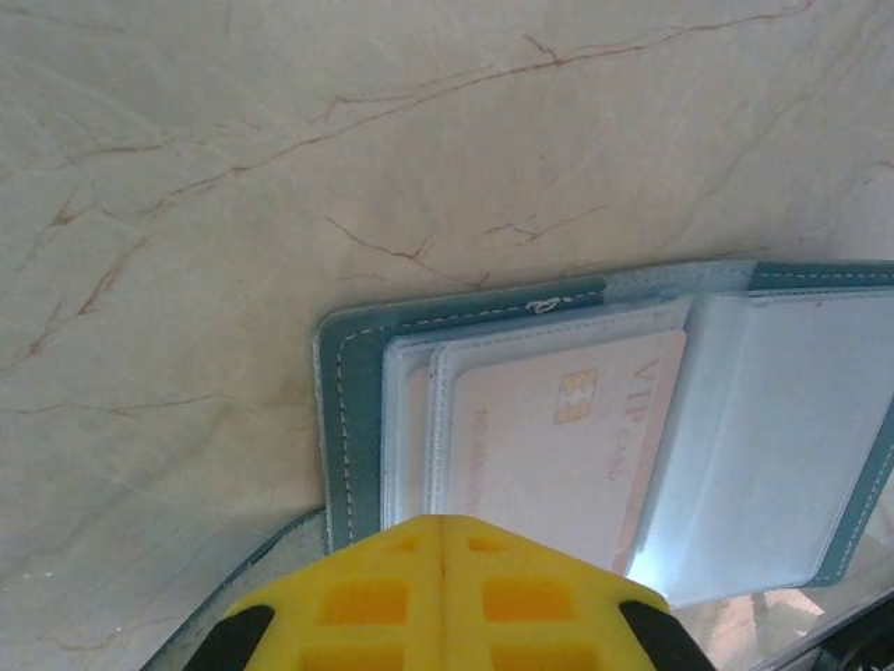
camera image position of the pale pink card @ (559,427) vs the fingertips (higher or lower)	higher
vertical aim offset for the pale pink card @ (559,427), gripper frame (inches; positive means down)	-0.3
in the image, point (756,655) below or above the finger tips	below
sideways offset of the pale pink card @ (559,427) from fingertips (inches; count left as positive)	-0.9
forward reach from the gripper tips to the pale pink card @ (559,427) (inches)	0.9
